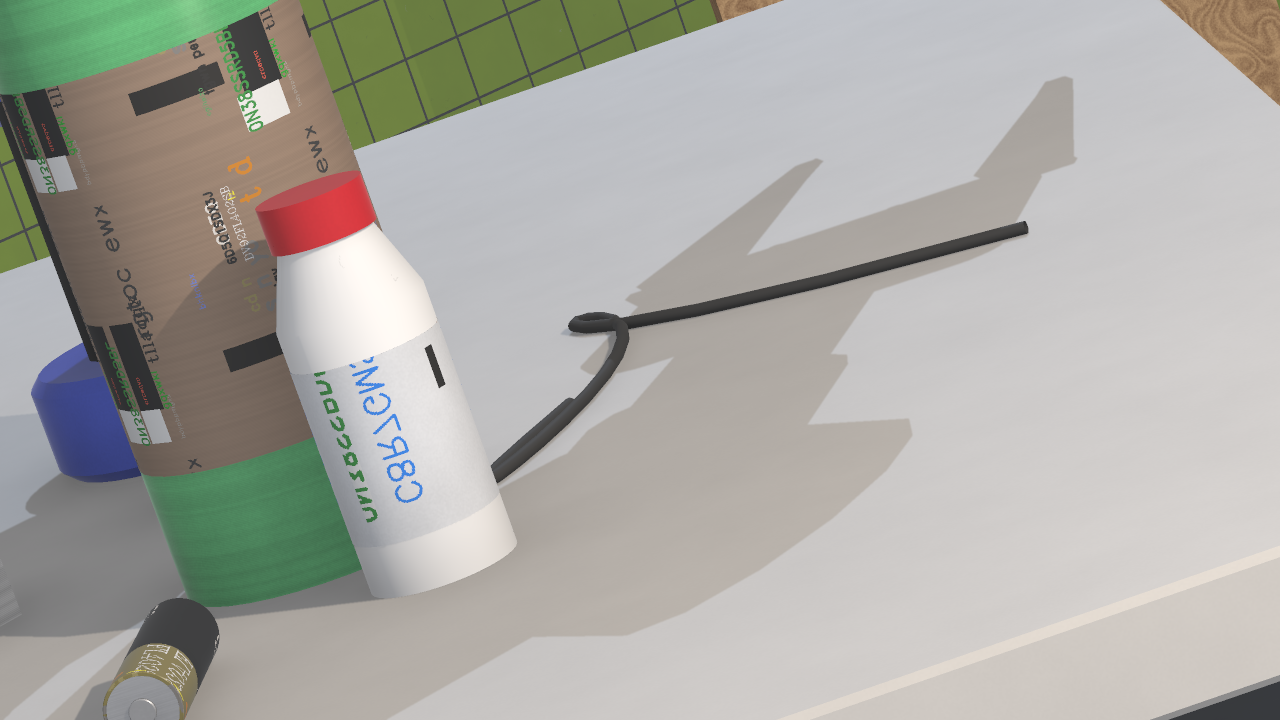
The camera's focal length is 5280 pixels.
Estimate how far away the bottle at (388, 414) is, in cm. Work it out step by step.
Actual span ~ 11.4 cm
Endpoints: (305, 183), (449, 583)
Apparent span = sqrt((449 - 305)**2 + (583 - 183)**2) = 425 px
Distance from the camera = focal length * actual span / apparent span = 5280 * 11.4 / 425 = 141.6 cm
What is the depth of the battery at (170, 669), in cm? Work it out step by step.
Actual span ~ 2.0 cm
Endpoints: (129, 650), (200, 684)
Apparent span = sqrt((200 - 129)**2 + (684 - 650)**2) = 79 px
Distance from the camera = focal length * actual span / apparent span = 5280 * 2.0 / 79 = 133.7 cm
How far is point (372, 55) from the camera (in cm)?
448.2
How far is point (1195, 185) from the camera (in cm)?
158.5
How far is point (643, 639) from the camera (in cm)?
129.5
